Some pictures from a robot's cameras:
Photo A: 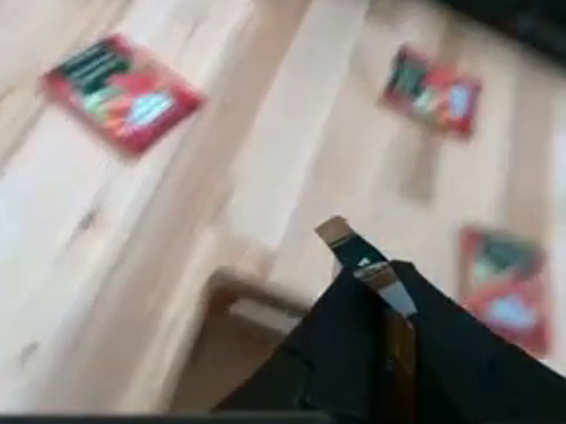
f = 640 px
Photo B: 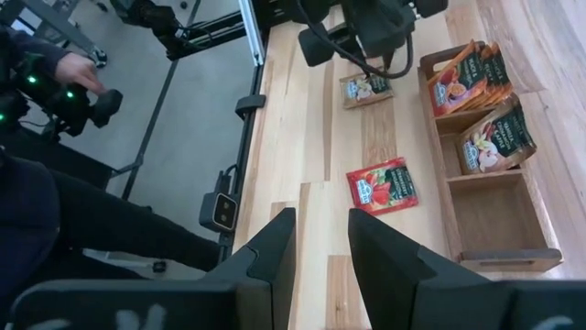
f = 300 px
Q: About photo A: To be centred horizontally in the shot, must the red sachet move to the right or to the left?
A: Right
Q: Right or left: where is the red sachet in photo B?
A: Right
